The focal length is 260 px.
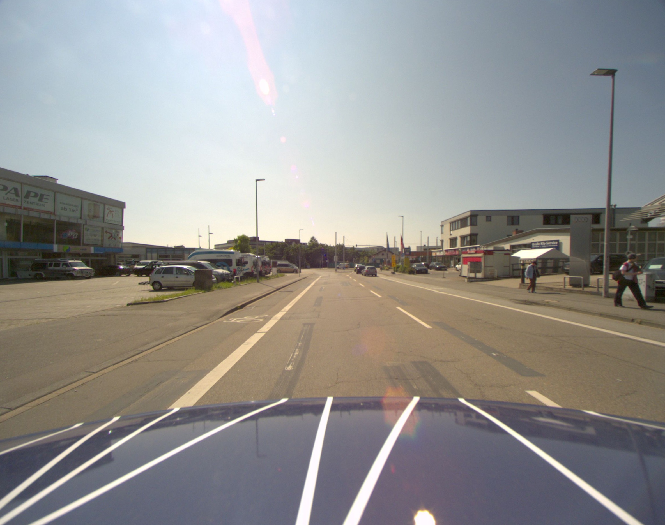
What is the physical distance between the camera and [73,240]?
31111mm

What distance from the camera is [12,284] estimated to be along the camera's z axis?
71.8 feet

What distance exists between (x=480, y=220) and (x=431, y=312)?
150ft

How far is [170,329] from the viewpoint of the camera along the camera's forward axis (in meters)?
6.94

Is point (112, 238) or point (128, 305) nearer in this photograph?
point (128, 305)

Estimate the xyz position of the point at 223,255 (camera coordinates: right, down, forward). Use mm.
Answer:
(-9262, -572, 21799)

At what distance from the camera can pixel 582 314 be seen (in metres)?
8.42

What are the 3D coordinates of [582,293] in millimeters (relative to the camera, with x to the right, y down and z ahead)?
(11436, 1433, 11727)

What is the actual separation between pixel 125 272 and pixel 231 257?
69.4 ft

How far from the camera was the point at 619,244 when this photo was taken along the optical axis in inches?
960

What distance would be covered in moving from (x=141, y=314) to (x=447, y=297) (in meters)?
13.0

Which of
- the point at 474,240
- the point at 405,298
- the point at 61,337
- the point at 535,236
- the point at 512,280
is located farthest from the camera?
the point at 474,240

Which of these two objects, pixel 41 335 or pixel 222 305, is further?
pixel 222 305

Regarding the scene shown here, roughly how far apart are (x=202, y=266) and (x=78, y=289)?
9212 mm

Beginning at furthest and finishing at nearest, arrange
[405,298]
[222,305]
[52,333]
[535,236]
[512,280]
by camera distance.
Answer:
[535,236], [512,280], [405,298], [222,305], [52,333]

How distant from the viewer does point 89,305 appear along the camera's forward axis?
11.4 meters

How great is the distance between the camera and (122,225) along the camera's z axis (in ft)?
126

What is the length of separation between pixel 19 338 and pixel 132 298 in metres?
8.04

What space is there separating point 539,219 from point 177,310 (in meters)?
57.2

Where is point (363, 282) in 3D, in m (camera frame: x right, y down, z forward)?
(2.79, 1.84, 22.84)

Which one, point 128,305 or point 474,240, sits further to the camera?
point 474,240

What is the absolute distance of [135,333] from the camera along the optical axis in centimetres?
641

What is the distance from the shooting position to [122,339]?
589 cm
